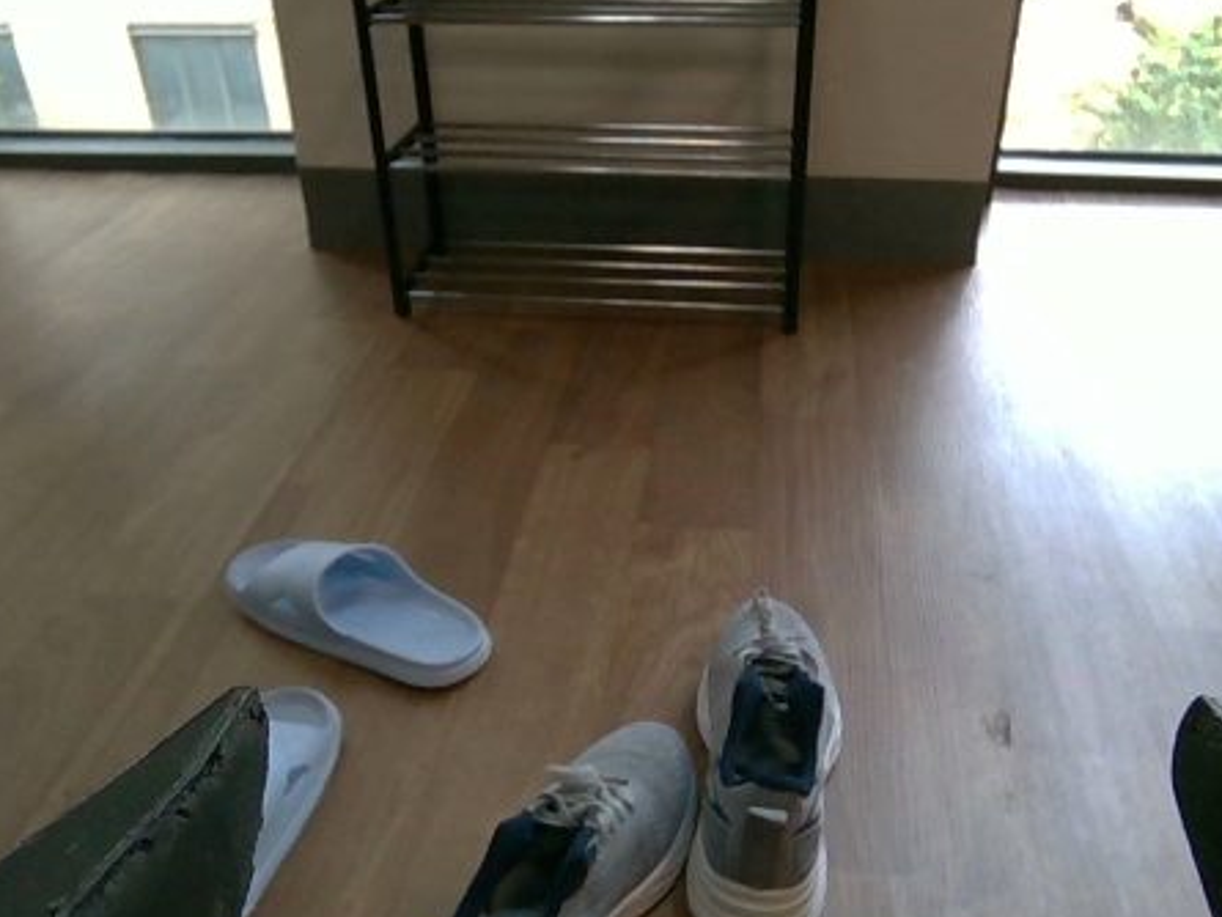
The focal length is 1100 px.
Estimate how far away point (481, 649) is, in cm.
82.3
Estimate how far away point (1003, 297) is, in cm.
142.0
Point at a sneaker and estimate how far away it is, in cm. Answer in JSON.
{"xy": [770, 701], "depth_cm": 64.6}
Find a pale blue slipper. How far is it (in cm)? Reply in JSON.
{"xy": [347, 602], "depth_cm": 84.9}
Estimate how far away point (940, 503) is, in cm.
101.9
